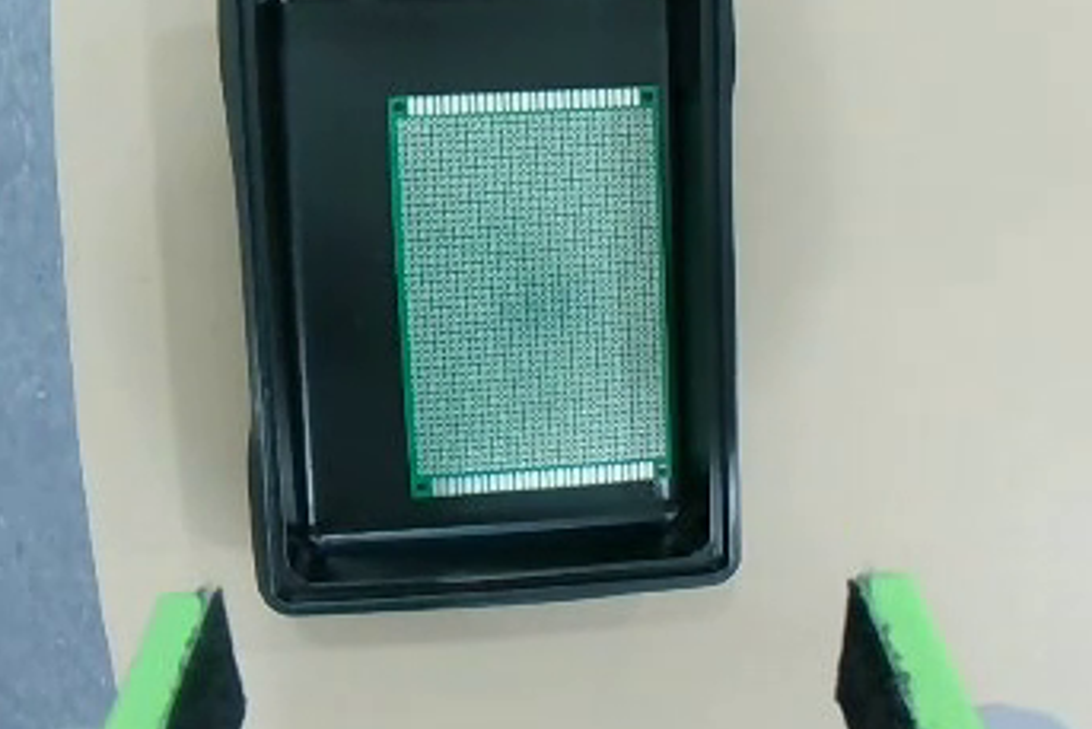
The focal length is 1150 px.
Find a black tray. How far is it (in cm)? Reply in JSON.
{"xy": [342, 20], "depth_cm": 32.4}
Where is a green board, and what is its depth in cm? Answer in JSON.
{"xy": [526, 195], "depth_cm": 33.5}
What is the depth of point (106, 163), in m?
0.32
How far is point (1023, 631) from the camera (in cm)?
37.6
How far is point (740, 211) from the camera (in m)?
0.35
